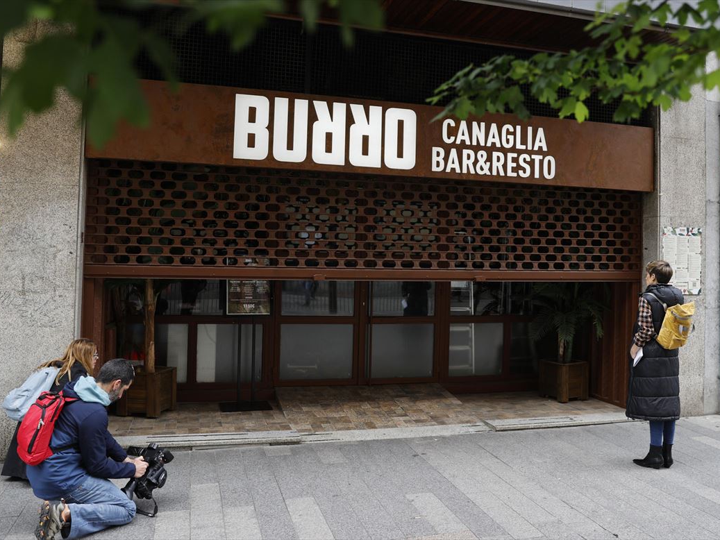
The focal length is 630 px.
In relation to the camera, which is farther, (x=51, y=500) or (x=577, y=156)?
(x=577, y=156)

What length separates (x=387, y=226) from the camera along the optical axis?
24.5 feet

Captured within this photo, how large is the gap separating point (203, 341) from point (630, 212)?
241 inches

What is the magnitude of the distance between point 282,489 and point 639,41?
14.8 feet

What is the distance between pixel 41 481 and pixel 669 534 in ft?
15.3

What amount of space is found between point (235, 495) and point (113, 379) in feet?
5.29

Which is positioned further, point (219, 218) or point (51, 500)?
point (219, 218)

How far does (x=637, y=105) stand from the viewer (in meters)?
3.24

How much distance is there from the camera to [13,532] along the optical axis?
4.65 meters

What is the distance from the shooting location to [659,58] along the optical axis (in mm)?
2615

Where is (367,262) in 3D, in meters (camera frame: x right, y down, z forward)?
(0.09, -0.09, 7.53)

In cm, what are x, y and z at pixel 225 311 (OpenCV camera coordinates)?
(-184, 57, 858)

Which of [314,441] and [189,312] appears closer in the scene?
[314,441]

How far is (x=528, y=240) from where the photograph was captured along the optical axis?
26.4ft

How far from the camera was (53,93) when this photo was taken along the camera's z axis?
1424mm

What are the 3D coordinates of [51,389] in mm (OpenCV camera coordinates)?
(-2411, 937, 4915)

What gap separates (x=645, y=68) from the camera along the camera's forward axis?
275 cm

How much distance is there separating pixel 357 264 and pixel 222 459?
266cm

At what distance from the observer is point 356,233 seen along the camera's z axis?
7.44m

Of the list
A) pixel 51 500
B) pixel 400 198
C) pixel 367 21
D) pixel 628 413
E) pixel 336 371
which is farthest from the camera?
pixel 336 371

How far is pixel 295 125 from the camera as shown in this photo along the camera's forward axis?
6.81 metres

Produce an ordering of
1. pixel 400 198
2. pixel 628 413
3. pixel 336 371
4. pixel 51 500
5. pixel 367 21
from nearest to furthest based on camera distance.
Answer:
pixel 367 21 < pixel 51 500 < pixel 628 413 < pixel 400 198 < pixel 336 371

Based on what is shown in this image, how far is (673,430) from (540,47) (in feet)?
15.7
